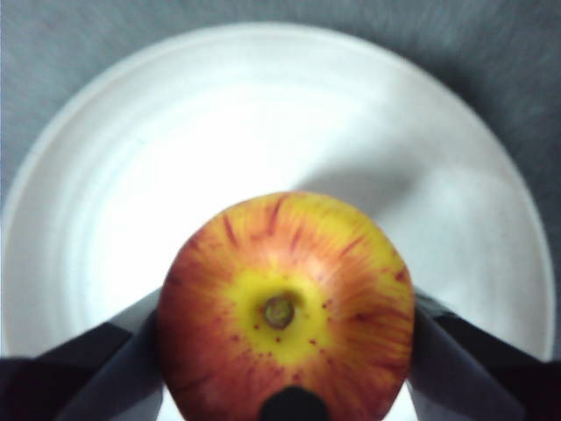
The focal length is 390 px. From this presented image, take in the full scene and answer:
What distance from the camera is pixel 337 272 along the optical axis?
0.302ft

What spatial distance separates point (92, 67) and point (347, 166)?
11.6 cm

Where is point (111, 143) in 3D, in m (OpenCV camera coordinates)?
(-0.069, -0.026, 0.155)

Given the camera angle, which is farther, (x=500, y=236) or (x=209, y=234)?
(x=500, y=236)

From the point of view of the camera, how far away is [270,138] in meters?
0.160

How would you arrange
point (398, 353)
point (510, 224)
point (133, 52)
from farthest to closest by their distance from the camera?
point (133, 52)
point (510, 224)
point (398, 353)

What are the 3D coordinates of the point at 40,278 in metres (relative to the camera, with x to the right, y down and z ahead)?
(-0.100, 0.028, 0.161)

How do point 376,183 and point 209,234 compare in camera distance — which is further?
point 376,183

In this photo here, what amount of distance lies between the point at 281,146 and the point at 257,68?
32 mm

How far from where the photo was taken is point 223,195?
16.6cm

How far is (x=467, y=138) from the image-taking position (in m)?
0.132

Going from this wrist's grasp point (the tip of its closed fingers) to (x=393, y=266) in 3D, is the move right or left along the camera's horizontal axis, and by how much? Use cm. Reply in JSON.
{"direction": "right", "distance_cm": 2.6}

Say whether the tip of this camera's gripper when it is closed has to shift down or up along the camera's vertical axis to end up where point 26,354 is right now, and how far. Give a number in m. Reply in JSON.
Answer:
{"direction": "down", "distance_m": 0.032}

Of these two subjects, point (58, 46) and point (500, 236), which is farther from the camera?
point (58, 46)

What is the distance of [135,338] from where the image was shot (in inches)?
3.62

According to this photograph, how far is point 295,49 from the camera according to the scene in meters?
0.137

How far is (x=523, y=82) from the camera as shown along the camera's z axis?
152 mm

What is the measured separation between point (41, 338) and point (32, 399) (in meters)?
0.118

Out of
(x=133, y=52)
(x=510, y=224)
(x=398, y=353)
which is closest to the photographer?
(x=398, y=353)

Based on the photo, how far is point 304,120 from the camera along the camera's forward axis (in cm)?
15.7

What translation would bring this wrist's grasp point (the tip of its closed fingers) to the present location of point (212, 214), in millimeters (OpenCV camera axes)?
(-32, -24, 33)

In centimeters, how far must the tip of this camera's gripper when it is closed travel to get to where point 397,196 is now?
5.8

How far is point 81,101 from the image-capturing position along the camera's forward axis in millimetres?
145

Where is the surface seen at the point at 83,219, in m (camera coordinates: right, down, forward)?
(-0.084, 0.004, 0.164)

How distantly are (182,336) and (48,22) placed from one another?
15.5 cm

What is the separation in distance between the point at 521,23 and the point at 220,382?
0.536 ft

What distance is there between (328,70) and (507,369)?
0.342 feet
